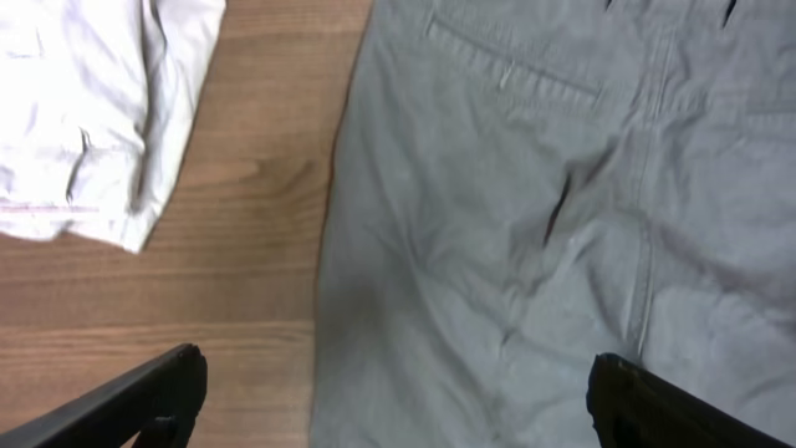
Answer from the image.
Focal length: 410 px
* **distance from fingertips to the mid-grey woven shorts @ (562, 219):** 0.241 metres
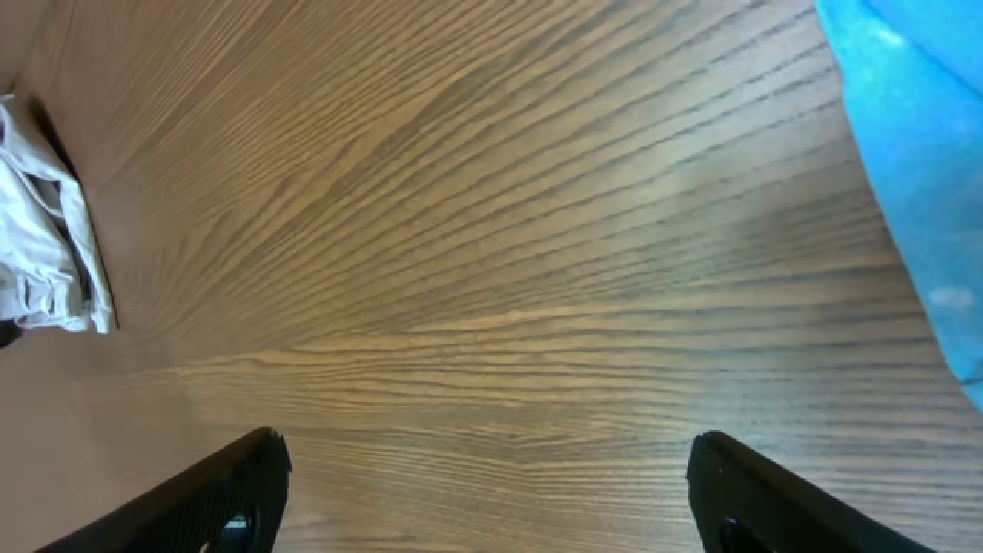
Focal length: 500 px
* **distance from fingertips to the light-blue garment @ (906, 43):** 0.169 metres
